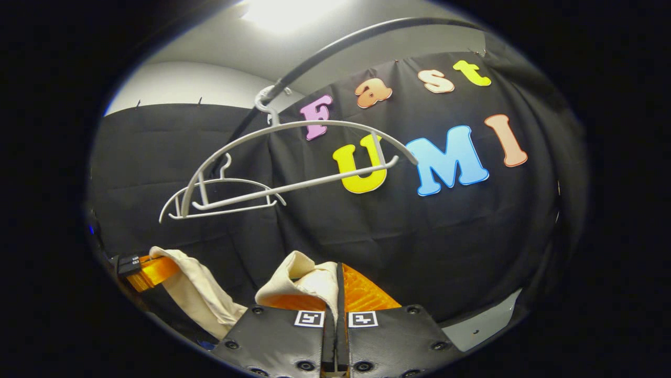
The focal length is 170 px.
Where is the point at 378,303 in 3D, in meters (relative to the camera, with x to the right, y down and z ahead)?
(0.026, 0.078, 0.080)

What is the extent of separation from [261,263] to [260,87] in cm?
248.5

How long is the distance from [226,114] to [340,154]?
3.471 feet

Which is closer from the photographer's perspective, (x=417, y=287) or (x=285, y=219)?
(x=417, y=287)

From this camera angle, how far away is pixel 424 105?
0.661m

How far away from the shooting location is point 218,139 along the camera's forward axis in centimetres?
95.5

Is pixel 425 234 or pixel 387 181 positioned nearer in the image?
pixel 425 234

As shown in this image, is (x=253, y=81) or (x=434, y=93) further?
(x=253, y=81)

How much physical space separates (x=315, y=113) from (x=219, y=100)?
146.6 centimetres

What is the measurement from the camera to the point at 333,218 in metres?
0.848

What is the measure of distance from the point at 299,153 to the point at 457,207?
99.9cm

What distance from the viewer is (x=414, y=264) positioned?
623 millimetres

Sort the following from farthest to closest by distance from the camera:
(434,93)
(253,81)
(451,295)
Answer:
(253,81)
(434,93)
(451,295)

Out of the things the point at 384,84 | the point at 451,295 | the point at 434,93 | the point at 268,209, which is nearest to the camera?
the point at 451,295

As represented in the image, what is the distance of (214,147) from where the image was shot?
929mm

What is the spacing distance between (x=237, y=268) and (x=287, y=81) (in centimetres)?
106.4

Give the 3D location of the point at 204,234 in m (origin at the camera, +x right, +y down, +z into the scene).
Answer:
(-0.739, 0.261, 0.686)

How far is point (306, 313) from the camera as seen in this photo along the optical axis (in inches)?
2.54

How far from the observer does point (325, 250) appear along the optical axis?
0.833 metres

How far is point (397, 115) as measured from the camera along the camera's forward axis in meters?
0.752

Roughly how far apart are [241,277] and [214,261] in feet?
0.686

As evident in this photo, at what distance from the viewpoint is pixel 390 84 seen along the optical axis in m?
0.771

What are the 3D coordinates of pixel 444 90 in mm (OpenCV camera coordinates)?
(573, -619, 580)
